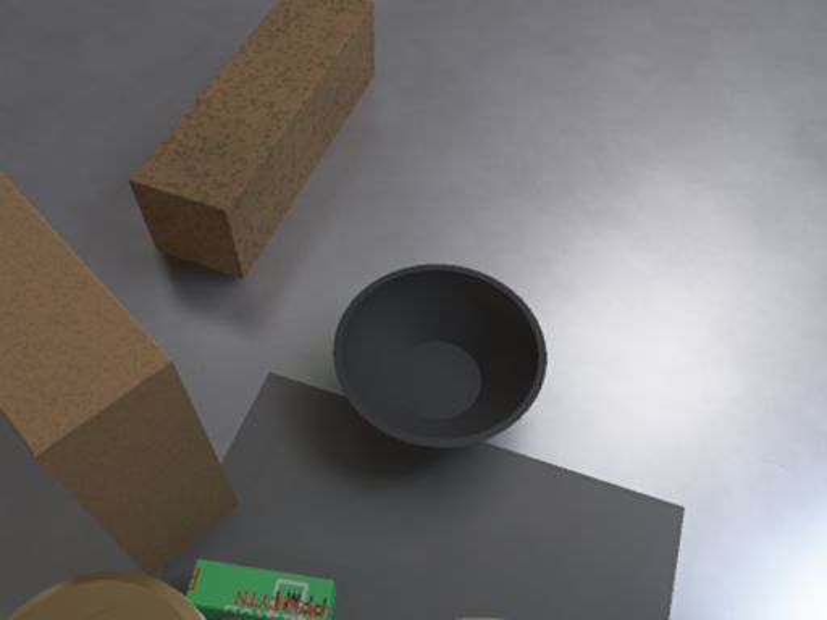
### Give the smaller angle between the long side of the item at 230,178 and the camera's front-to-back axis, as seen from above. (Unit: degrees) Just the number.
18

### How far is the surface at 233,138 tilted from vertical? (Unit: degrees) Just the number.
90

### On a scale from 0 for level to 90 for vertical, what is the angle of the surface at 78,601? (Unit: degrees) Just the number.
0

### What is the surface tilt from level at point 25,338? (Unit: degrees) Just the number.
0

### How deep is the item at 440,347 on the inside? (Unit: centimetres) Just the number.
3.1

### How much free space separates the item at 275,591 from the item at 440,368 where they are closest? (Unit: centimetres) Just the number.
6.6

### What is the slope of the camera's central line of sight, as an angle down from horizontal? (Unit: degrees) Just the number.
55

